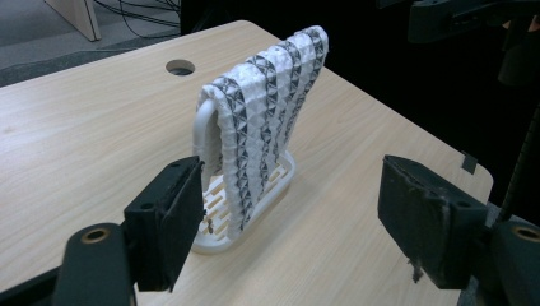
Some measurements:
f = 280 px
The point at column 478, row 226 or the cloth seen at column 268, row 121, which one's closer?
Answer: The point at column 478, row 226.
Depth to the point at column 380, row 145, please. Give it in centimeters.
Answer: Roughly 45.7 cm.
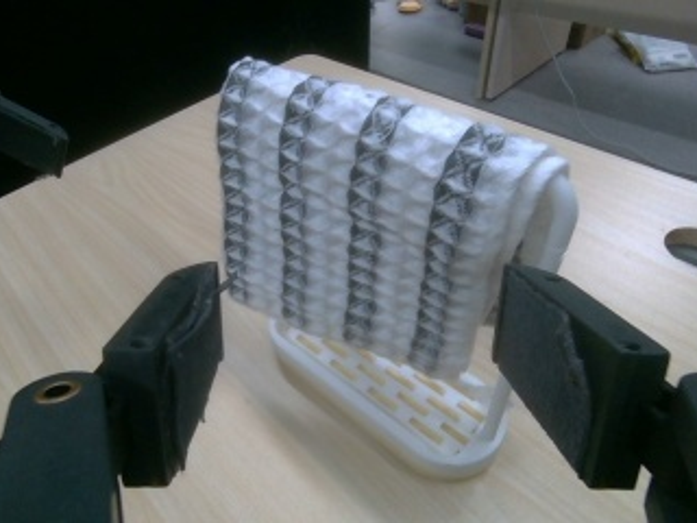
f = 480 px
The white plastic rack seen at column 399, row 419 or the point at column 116, row 273, which one's closer?
Answer: The white plastic rack seen at column 399, row 419.
Depth to the point at column 186, row 164, please. Give it in centimeters.
Answer: Roughly 50.4 cm.
